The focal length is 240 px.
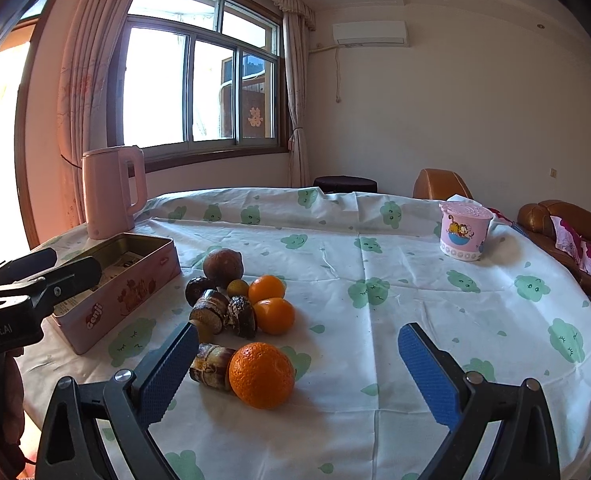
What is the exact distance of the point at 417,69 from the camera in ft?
5.82

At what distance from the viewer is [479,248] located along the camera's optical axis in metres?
0.32

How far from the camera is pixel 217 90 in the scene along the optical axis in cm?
160.3

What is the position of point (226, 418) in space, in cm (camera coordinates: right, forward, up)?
(-4.7, 12.6, -12.0)

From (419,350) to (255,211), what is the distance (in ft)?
1.47

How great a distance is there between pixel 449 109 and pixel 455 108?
0.246ft

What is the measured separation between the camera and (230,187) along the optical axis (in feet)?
5.93

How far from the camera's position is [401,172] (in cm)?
225.4

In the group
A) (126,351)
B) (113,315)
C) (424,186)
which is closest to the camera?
(126,351)

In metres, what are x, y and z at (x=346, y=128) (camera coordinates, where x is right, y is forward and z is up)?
(0.542, 2.362, 1.191)

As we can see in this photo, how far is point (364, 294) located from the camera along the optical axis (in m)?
0.26

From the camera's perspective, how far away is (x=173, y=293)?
265 millimetres

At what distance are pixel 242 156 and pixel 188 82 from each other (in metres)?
0.77

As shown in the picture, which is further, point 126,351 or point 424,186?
point 424,186

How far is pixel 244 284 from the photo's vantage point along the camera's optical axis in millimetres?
255

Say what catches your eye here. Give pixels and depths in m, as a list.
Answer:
- pink cartoon cup (465,237): 0.326 m
- large orange (262,374): 0.128 m
- brown round fruit (222,262): 0.260 m
- pink kettle (113,191): 0.442 m
- open pink tin (117,286): 0.210 m

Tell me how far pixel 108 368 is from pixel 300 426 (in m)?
0.17

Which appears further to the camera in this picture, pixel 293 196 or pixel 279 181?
pixel 279 181
